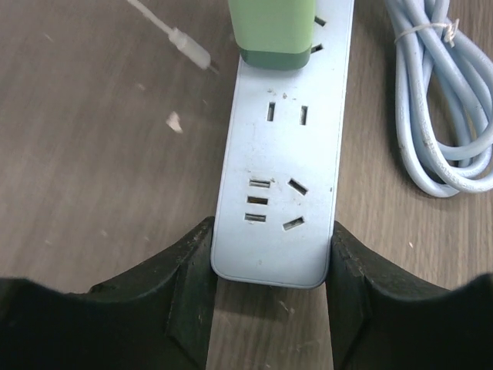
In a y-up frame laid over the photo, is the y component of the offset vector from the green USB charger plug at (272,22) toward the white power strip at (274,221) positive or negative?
negative
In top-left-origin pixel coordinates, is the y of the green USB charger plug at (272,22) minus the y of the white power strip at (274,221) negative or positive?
negative
